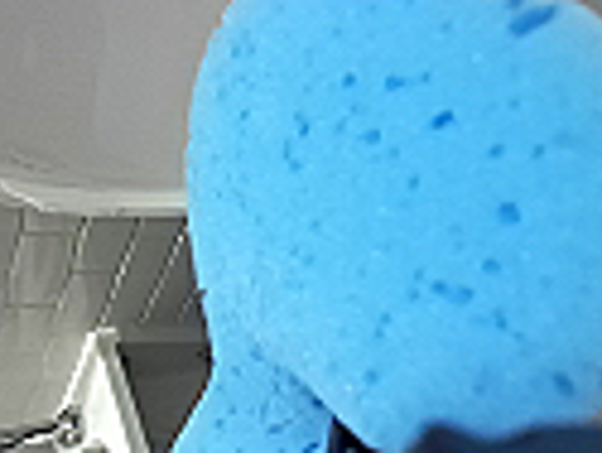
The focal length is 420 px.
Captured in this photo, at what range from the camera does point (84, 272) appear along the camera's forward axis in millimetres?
696

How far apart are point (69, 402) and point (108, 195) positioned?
0.763 meters

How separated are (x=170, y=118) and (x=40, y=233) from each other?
0.423m

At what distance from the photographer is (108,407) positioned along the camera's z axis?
28.55 inches

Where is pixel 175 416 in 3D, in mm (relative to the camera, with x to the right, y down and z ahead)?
(-266, 405, 893)

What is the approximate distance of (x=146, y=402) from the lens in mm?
886

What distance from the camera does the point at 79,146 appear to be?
0.983 ft

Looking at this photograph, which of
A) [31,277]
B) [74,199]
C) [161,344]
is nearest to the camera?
[74,199]

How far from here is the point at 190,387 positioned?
3.145ft

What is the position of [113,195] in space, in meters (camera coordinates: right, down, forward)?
(-0.133, -0.022, 0.299)

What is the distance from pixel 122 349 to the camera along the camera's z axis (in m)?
0.823

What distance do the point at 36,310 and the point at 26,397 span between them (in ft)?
0.845

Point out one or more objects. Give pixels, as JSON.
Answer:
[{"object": "sponge", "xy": [431, 228]}]

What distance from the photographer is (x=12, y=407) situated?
0.827 meters

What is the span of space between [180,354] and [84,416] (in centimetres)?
21.2

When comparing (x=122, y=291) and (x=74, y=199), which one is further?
(x=122, y=291)

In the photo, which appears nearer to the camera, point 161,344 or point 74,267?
point 74,267

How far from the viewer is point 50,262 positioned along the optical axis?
65.1cm
